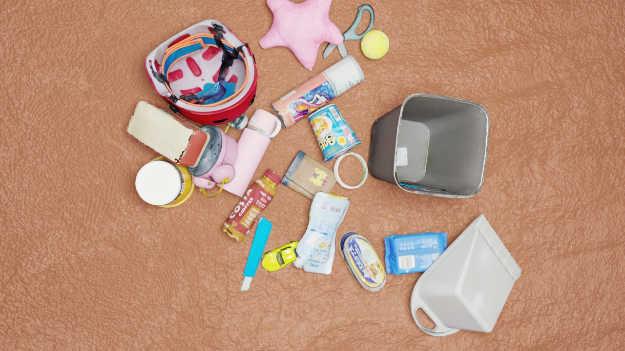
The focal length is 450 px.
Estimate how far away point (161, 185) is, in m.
0.912
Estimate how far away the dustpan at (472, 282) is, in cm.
108.0
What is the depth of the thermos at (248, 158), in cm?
100.8
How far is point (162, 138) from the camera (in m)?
0.909
